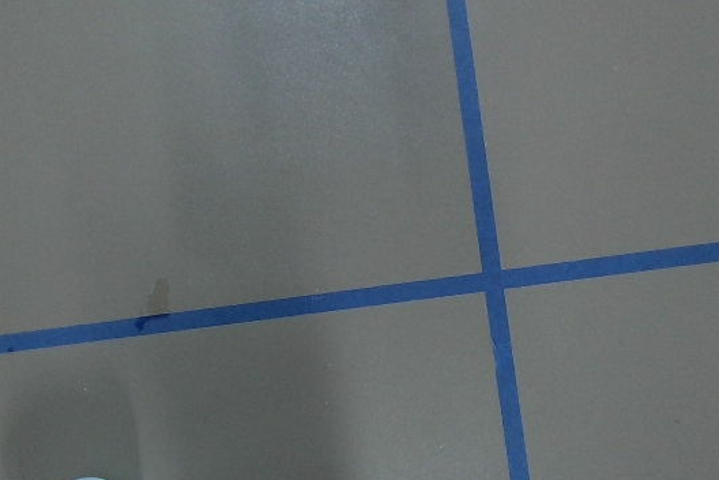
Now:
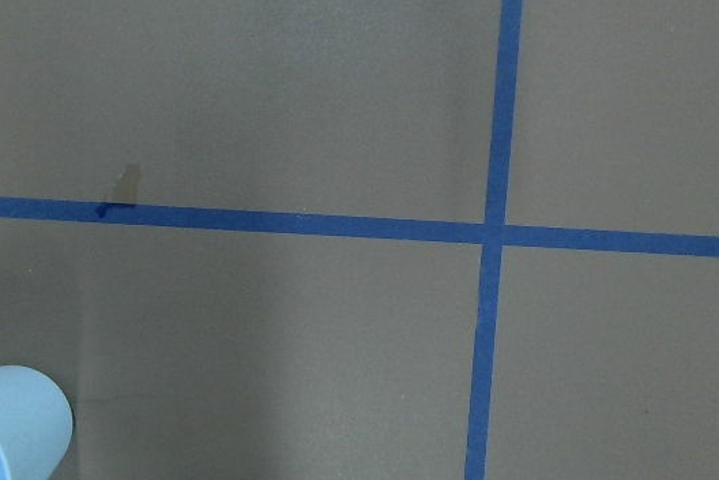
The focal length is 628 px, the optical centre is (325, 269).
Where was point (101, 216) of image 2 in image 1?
[140, 329]
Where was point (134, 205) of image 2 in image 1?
[167, 314]
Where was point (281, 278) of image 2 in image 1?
[307, 356]
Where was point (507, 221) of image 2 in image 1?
[503, 266]
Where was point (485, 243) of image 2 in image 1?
[487, 290]
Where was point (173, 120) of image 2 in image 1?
[189, 234]
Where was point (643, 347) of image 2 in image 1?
[659, 359]
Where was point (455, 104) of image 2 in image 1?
[434, 172]
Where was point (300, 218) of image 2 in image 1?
[315, 299]
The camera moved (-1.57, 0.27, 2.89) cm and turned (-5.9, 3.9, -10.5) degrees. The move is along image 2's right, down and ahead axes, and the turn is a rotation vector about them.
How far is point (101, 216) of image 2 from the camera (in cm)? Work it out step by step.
In image 1: (140, 329)
Lens distortion: small
With the camera's turn undone = (140, 329) rotated by (5.9, -3.9, 10.5) degrees = (91, 226)
Disparity in x = 91 - 101 = -10 px
Pixels from centre = 91 - 325 = -234 px
Depth = (focal length * move right - pixels from centre * move ahead) / disparity = (628 * (-1.57) - (-234) * 2.89) / (-10) = (-985.96 - (-676.26)) / (-10) = -309.7 / (-10) = 31.0 cm
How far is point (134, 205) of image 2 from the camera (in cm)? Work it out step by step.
In image 1: (167, 314)
Lens distortion: small
With the camera's turn undone = (167, 314) rotated by (5.9, -3.9, 10.5) degrees = (121, 216)
Disparity in x = 121 - 134 = -13 px
Pixels from centre = 121 - 325 = -204 px
Depth = (focal length * move right - pixels from centre * move ahead) / disparity = (628 * (-1.57) - (-204) * 2.89) / (-13) = (-985.96 - (-589.56)) / (-13) = -396.4 / (-13) = 30.5 cm
